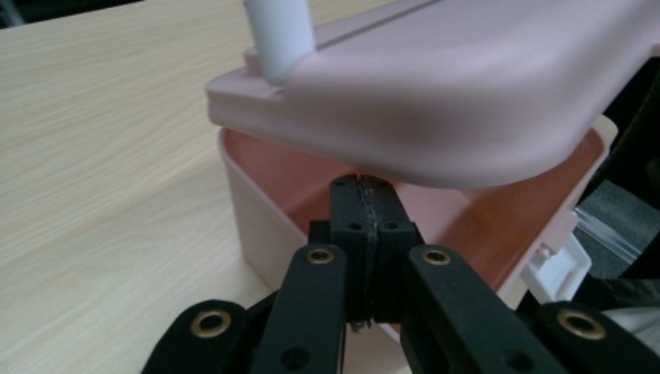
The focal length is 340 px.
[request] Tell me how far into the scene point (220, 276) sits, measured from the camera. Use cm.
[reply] 26.0 cm
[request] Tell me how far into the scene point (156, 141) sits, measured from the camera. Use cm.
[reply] 33.1 cm
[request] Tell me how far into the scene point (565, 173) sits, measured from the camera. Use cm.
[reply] 24.9 cm
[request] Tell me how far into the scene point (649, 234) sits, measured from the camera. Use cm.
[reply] 130.8 cm
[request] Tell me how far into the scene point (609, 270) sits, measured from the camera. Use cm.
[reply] 117.5 cm
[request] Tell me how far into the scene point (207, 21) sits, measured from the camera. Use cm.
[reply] 48.0 cm
